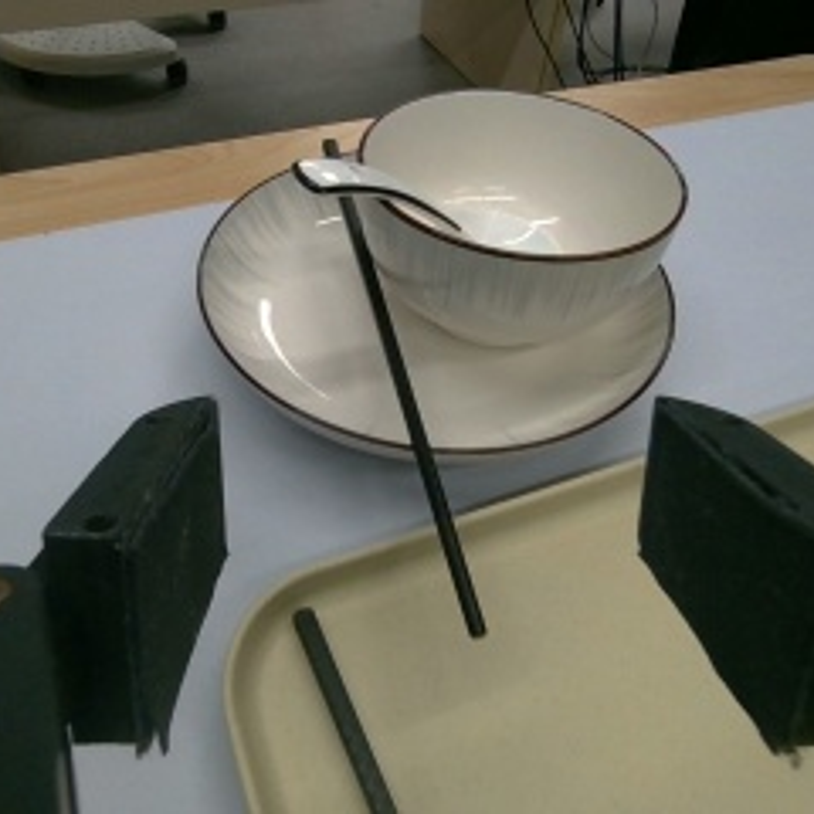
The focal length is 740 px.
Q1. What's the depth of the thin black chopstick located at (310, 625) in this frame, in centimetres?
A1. Approximately 21.0 centimetres

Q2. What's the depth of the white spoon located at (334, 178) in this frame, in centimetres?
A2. Approximately 22.1 centimetres

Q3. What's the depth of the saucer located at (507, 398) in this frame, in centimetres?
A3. Approximately 27.1 centimetres

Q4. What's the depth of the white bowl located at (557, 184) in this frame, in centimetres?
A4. Approximately 29.9 centimetres

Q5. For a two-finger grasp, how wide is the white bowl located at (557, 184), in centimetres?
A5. Approximately 10.8 centimetres

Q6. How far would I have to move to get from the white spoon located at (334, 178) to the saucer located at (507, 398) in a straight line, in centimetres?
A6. Approximately 10.3 centimetres

